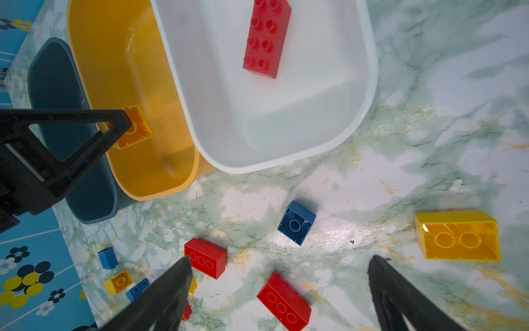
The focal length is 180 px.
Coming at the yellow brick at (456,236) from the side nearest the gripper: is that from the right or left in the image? Left
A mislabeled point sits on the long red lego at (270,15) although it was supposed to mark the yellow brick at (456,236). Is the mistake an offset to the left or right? Left
